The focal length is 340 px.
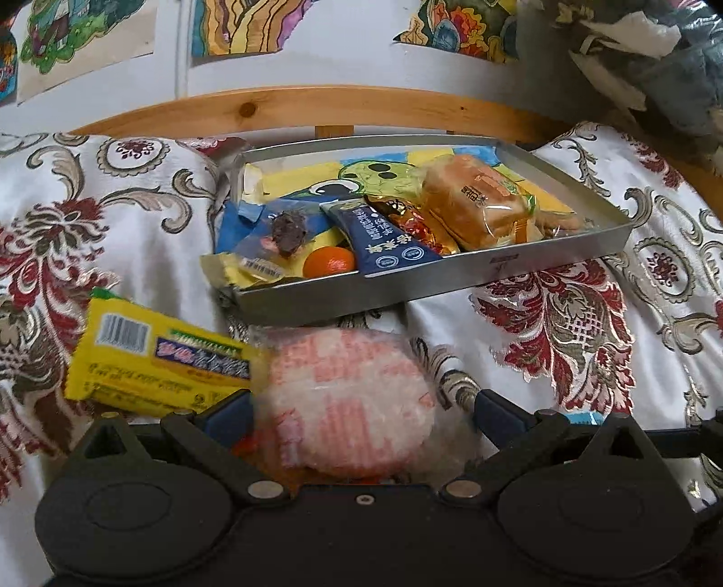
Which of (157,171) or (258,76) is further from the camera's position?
(258,76)

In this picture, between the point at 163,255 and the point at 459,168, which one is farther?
the point at 459,168

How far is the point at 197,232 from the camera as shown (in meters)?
0.201

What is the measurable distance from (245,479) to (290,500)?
0.47 inches

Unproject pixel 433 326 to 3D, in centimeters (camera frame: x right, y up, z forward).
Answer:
(4.0, -0.9, 19.4)

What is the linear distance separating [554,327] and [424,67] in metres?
0.435

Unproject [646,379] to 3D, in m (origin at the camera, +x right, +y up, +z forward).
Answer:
(0.209, -0.051, 0.183)

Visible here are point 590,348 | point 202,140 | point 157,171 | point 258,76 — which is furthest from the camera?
point 258,76

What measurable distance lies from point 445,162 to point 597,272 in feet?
0.524

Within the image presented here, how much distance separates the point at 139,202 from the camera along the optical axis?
18.7 centimetres

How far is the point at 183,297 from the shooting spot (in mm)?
169

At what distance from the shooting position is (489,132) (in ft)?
1.383

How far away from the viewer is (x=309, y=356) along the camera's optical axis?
142 millimetres

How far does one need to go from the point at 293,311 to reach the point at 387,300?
5.7cm

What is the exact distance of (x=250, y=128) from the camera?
13.22 inches

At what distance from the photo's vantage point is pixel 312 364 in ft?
0.456

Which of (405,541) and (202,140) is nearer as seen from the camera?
(405,541)

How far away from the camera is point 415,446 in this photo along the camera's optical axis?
0.129 m

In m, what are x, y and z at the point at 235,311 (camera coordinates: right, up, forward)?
(-0.074, 0.000, 0.184)

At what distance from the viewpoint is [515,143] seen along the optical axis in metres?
0.439

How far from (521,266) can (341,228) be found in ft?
0.422

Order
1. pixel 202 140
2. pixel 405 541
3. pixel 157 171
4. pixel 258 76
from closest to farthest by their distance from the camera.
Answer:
1. pixel 405 541
2. pixel 157 171
3. pixel 202 140
4. pixel 258 76

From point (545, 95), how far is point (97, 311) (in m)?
0.708
